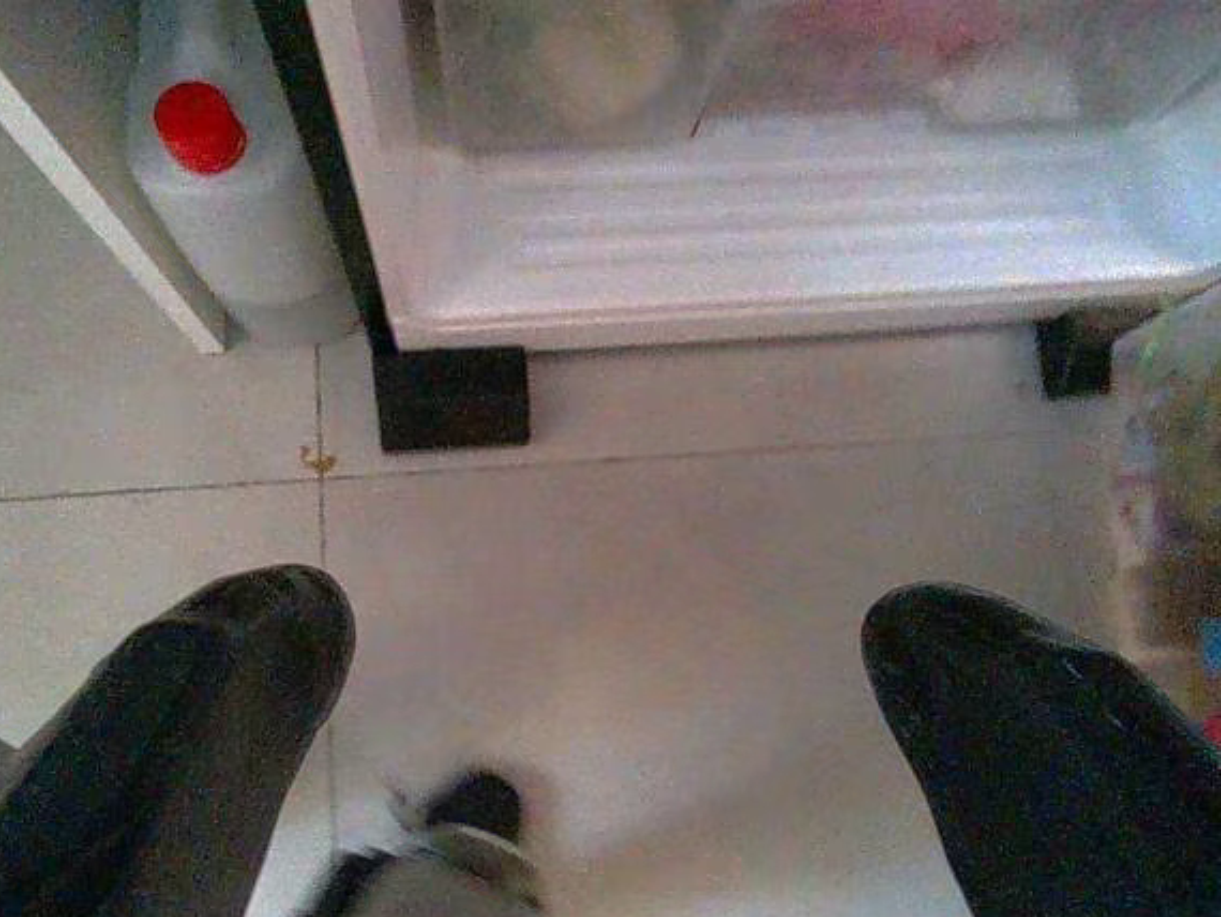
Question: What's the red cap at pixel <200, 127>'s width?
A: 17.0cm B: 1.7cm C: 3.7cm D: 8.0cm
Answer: C

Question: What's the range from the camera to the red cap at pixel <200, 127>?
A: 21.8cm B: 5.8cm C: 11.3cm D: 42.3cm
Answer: D

